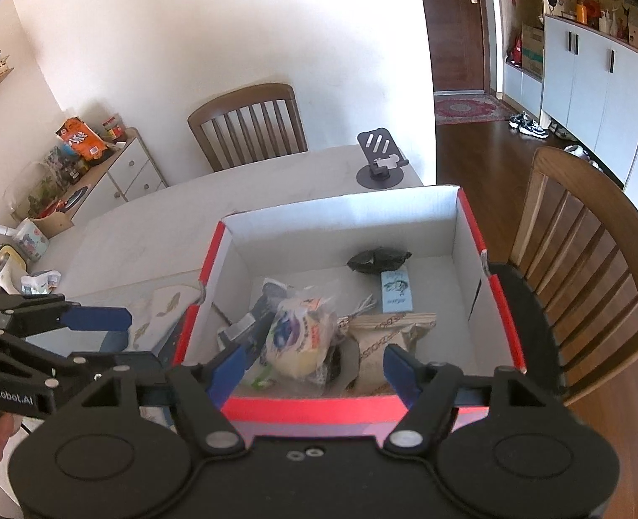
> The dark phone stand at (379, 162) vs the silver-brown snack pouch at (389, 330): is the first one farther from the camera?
yes
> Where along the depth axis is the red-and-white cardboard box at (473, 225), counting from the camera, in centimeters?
approximately 27.5 cm
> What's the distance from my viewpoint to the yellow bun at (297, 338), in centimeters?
approximately 25.9 cm
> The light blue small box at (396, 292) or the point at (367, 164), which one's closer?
the light blue small box at (396, 292)
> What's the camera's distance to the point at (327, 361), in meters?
approximately 0.270 m
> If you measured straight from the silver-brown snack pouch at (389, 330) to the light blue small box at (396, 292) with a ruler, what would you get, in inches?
approximately 2.2 in
